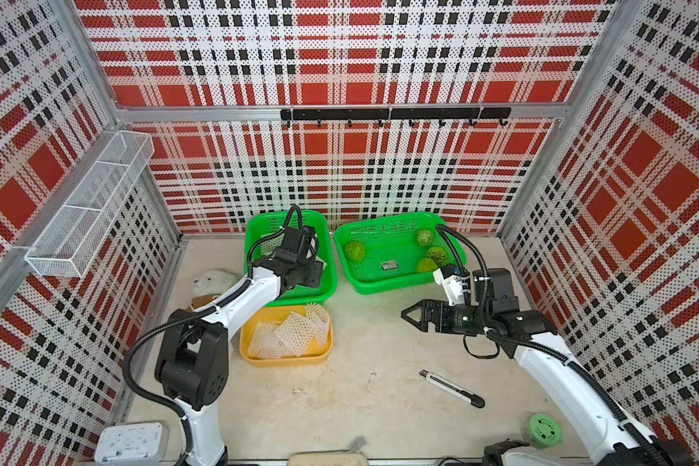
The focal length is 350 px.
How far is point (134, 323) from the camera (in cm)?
102.1
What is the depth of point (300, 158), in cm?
105.4
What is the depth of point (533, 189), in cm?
107.9
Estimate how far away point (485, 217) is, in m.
1.23
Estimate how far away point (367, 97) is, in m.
0.90
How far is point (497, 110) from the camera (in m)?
0.88
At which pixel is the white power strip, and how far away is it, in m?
(144, 443), 0.768 m
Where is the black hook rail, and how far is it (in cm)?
(500, 114), 90.0 cm
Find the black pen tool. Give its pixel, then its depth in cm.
(462, 392), 86.8 cm
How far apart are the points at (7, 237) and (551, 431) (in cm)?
116.2
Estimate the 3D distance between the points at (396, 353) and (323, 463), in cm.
34.5
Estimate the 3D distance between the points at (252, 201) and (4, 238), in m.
0.67
